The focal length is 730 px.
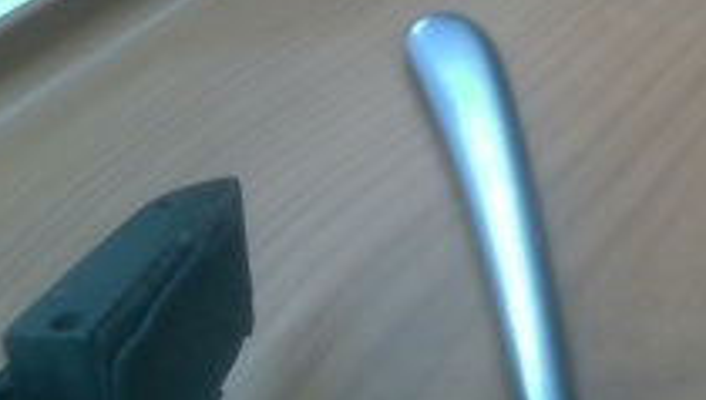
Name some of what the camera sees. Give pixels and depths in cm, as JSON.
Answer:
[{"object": "brushed-steel cutlery handle", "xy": [502, 223], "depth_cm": 13.8}]

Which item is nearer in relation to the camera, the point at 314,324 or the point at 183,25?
the point at 314,324

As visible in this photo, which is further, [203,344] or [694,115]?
[694,115]

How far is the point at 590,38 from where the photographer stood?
154 millimetres

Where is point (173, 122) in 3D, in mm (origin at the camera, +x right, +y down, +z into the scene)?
(-35, -15, 151)

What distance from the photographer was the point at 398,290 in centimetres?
13.7

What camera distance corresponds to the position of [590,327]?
0.132m

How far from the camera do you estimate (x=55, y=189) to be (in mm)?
147

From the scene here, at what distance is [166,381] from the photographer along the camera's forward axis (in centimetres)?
7.6

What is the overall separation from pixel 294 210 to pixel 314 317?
0.84 inches

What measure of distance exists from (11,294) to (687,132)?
13.4cm

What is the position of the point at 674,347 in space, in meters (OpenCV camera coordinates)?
(0.060, 0.028, 0.130)

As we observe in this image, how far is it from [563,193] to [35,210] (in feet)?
0.330

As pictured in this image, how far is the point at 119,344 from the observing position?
0.069 meters

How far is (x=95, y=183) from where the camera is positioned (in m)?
0.147

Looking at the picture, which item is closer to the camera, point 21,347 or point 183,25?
point 21,347

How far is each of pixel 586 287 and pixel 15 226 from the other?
0.351 ft

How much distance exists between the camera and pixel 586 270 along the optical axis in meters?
0.136
